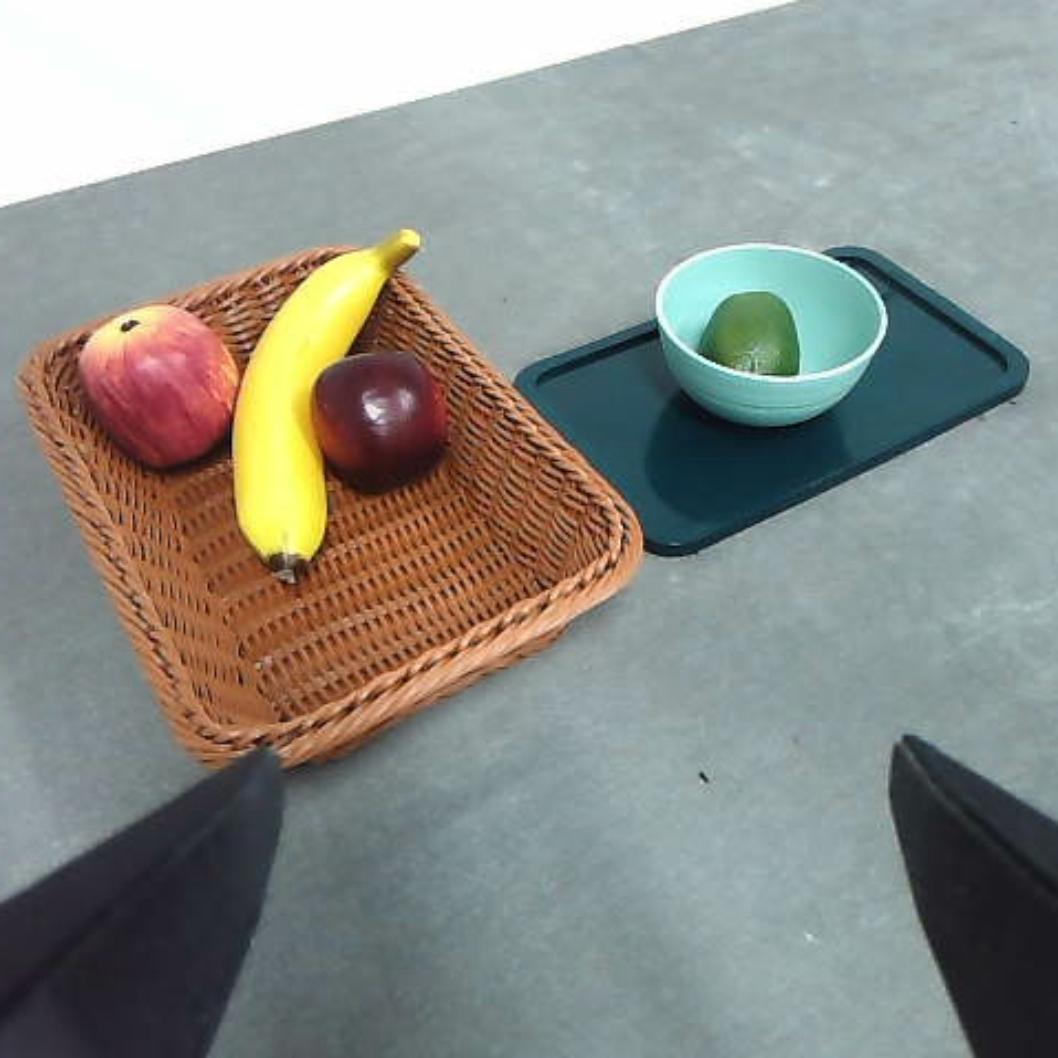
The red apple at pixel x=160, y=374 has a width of 68mm.
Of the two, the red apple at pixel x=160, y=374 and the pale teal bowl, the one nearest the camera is the red apple.
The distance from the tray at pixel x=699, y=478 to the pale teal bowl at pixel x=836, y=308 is 128mm.
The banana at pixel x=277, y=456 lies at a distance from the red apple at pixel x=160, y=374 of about 68mm.
